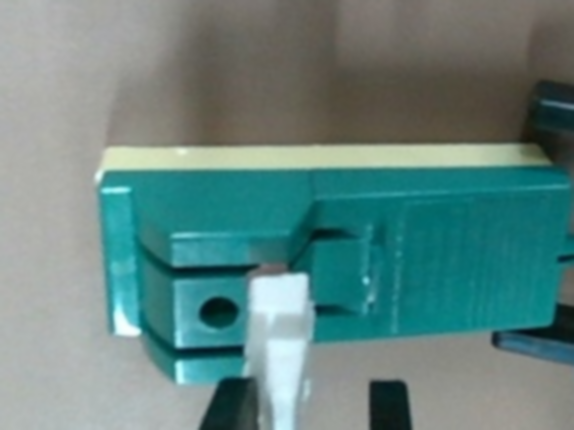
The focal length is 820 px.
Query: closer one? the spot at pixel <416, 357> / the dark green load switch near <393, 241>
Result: The dark green load switch near <393, 241>
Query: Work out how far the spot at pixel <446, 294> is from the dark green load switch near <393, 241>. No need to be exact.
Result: ~2 cm
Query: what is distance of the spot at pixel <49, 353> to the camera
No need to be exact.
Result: ~25 cm
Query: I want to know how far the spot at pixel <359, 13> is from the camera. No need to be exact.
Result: ~21 cm
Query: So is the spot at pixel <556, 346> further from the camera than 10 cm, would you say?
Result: Yep
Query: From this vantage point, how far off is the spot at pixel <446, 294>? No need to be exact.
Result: ~21 cm
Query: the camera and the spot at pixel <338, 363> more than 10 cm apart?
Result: Yep
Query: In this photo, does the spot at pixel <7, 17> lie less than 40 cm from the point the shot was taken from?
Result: Yep
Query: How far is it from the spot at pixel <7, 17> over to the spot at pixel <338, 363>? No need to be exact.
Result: ~14 cm
